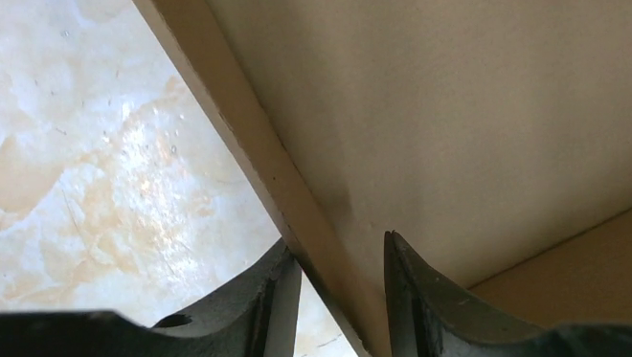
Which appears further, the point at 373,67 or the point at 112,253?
the point at 112,253

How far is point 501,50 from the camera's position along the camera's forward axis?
16.0 cm

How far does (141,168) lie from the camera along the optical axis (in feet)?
0.580

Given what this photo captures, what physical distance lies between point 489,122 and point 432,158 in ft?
0.091

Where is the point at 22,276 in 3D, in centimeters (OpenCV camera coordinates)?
(-13.0, 4.4, 18.9)

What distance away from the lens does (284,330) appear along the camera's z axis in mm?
105

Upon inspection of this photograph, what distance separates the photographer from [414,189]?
175 mm

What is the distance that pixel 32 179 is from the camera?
0.178 m

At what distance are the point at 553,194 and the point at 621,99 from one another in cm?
4.8

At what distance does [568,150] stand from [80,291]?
0.225m

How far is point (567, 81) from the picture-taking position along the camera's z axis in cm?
16.3

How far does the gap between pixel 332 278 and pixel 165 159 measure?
87 mm

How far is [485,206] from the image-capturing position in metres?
0.177

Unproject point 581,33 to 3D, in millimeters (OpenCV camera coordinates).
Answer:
(106, -58, 158)

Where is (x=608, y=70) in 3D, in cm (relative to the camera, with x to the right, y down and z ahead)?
(12.0, -4.4, 16.2)

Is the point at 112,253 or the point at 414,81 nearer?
the point at 414,81

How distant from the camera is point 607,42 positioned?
0.159 metres

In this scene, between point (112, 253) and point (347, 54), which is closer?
point (347, 54)

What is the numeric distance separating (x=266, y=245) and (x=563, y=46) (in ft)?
0.487

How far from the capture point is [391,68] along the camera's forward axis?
0.531 ft

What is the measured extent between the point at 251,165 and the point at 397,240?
50mm
